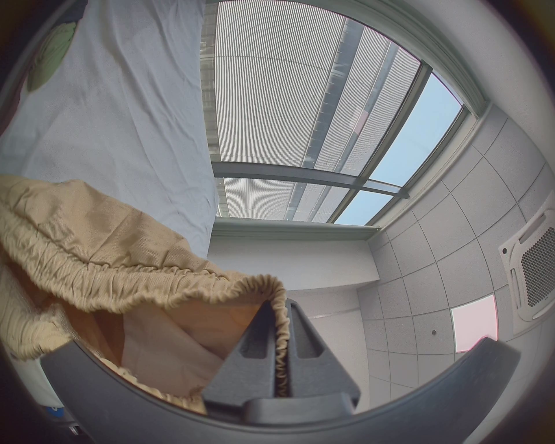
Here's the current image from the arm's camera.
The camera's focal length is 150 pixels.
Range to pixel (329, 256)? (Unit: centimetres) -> I'd estimate 236 centimetres.
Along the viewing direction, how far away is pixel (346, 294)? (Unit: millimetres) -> Maybe 2732 millimetres.
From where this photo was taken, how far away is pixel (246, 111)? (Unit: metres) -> 1.00 metres.
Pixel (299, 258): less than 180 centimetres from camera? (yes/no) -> No
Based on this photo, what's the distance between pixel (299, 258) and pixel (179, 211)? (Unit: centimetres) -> I get 188 centimetres.
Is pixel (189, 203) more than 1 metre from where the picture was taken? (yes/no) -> No
